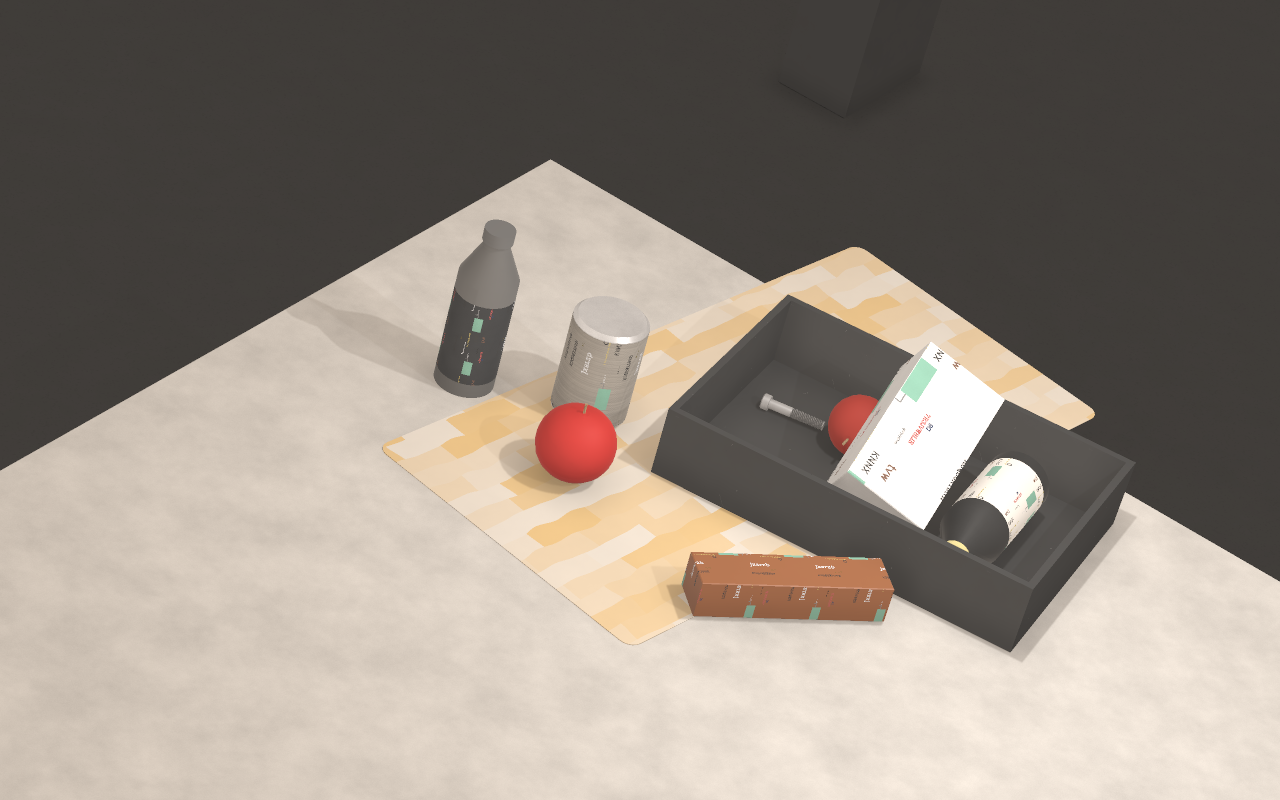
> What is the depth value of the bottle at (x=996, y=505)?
3.7m
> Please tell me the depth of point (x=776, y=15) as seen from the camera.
6.0m
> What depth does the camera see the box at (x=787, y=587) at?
3.6m
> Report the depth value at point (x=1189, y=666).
3.7m
